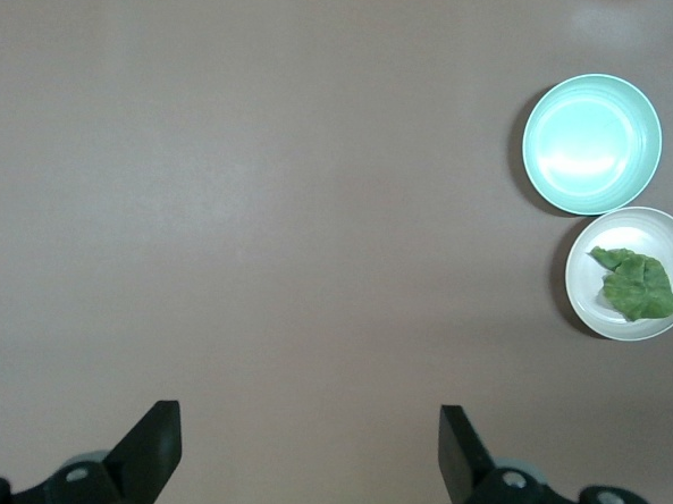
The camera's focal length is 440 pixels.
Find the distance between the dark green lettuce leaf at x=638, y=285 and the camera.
around 63.6 cm
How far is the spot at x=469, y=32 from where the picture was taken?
around 64.4 cm
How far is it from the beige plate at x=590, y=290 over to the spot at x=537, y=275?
around 8.2 cm
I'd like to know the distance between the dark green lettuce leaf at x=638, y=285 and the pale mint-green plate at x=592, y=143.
around 21.9 cm
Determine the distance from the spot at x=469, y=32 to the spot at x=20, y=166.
around 69.9 cm
